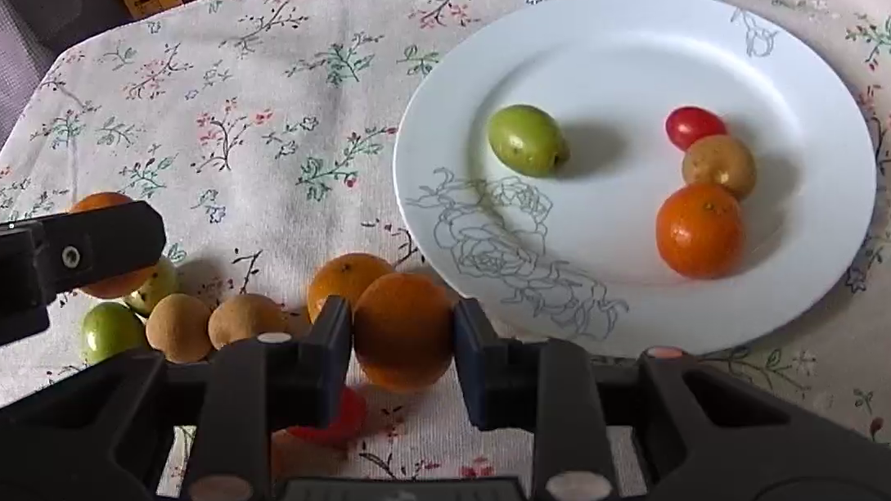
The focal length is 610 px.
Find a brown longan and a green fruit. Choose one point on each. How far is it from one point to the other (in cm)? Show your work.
Brown longan: at (720, 167), depth ≈ 19.5 cm
Green fruit: at (526, 140), depth ≈ 22.9 cm
Difference across the image ≈ 6.6 cm
Depth difference = 22.9 − 19.5 = 3.4 cm
Distance = √(difference across the image² + depth difference²) = √(6.6² + 3.4²) = 7.4 cm
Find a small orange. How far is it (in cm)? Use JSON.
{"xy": [699, 230], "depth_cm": 17.9}
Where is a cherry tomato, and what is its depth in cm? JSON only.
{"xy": [694, 126], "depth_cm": 22.0}
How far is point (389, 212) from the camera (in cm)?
25.6
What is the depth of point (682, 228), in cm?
18.3
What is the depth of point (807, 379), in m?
0.157
